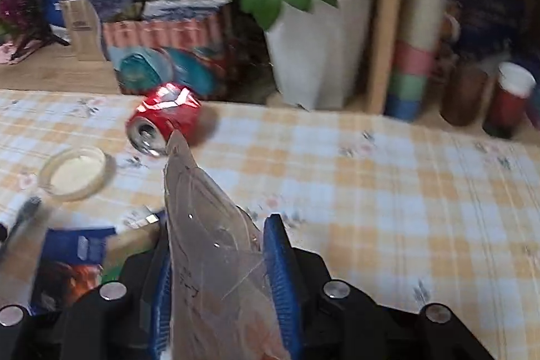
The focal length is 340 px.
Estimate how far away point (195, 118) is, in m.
0.425
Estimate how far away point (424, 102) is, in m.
0.512
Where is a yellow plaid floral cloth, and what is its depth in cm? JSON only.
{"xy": [501, 232], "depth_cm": 27.1}
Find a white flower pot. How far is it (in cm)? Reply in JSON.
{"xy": [316, 49], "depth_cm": 43.8}
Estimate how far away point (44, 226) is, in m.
0.338
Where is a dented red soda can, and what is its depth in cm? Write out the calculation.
Pixel: (171, 106)
Endpoints: (143, 152), (189, 88)
Apparent span = √((189 - 143)² + (152 - 88)²) = 79 px
Physical span ≈ 10.3 cm
Distance from the camera = focal length · physical span / apparent span = 340 · 10.3 / 79 = 44.3 cm
